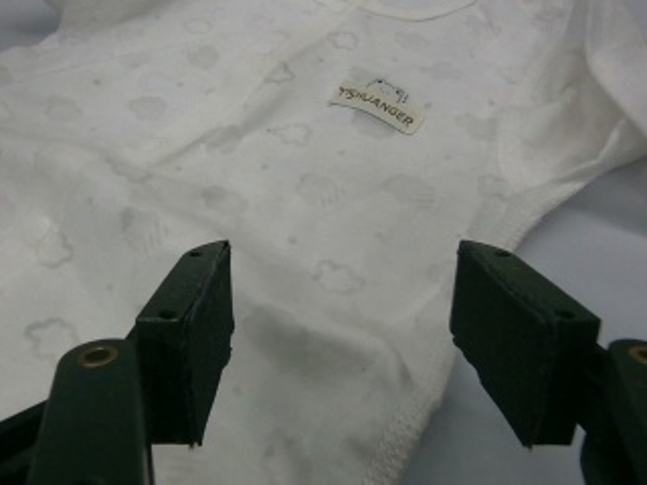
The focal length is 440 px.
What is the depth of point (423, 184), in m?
0.164
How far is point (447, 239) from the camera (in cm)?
14.9
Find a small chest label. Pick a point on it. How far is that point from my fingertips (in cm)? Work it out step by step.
Where the fingertips would meet: at (338, 275), depth ~ 11.2 cm
Small chest label: at (377, 108), depth ~ 18.9 cm
Forward = object depth - fingertip depth = 18.9 - 11.2 = 7.7 cm
Right of the fingertips ~ 2.3 cm
Down from the fingertips ~ -6.7 cm
Straight-line distance = sqrt(forward**2 + right**2 + down**2) = sqrt(7.7**2 + 2.3**2 + (-6.7)**2) = 10.5 cm
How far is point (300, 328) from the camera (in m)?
0.133
